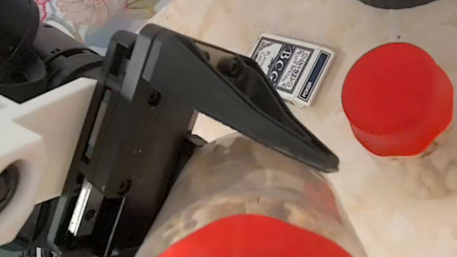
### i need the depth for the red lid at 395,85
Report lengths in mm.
301

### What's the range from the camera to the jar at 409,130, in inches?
11.3

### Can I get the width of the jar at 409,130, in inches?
2.4

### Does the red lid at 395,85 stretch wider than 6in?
No.

